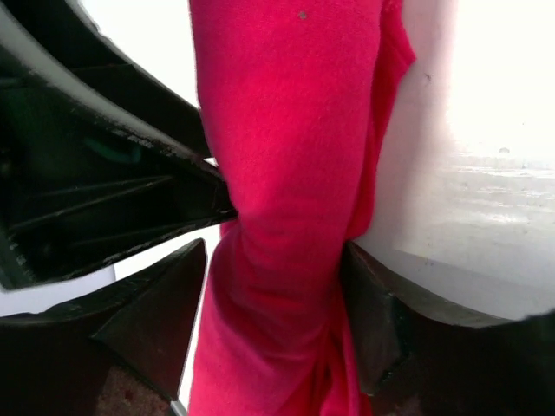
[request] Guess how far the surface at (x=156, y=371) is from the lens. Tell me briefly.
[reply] Relative to the camera, the surface at (x=156, y=371) sits at a depth of 3.5 in.
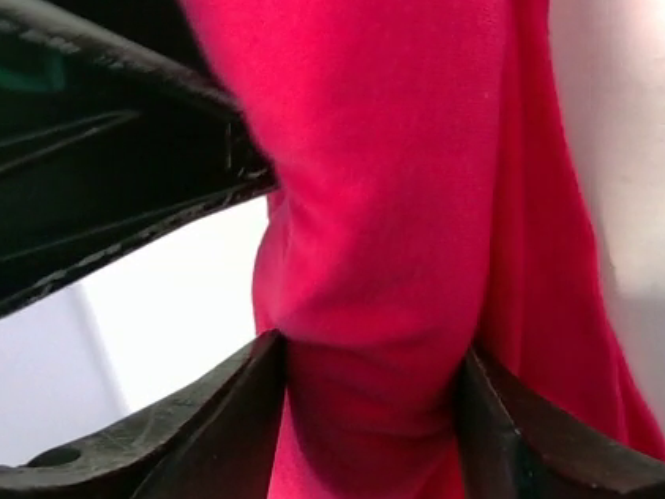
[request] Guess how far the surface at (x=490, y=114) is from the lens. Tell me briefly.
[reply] Relative to the camera, the surface at (x=490, y=114) sits at a depth of 4.1 in.
